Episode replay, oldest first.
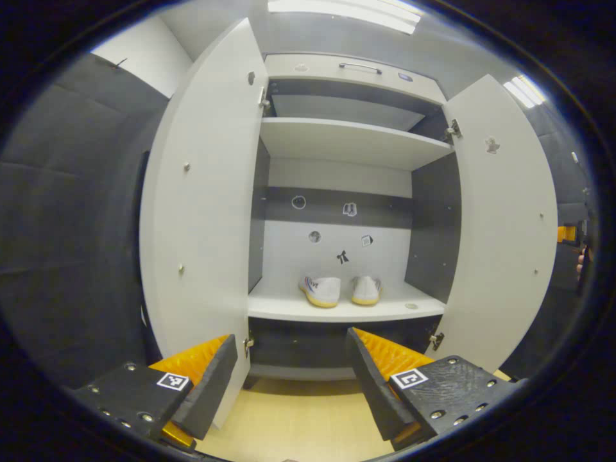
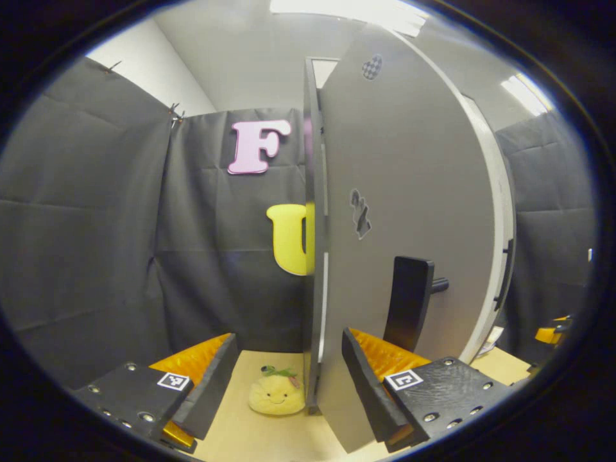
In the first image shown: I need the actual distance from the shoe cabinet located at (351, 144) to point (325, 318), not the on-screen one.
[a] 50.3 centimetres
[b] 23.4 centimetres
a
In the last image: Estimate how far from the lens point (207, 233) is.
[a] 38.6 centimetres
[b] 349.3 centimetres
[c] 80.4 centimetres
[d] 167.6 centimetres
c
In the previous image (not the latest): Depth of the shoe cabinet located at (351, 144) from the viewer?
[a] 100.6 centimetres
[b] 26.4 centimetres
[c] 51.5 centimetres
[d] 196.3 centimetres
c
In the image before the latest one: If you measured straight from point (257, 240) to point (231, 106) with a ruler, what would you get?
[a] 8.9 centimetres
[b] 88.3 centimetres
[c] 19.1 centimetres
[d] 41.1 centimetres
d
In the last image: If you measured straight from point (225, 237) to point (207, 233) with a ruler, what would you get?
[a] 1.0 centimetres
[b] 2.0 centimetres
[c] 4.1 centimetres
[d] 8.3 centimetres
d
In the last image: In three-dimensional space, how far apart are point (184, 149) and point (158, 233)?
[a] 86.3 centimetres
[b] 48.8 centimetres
b
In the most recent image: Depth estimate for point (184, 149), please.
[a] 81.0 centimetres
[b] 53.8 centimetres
a
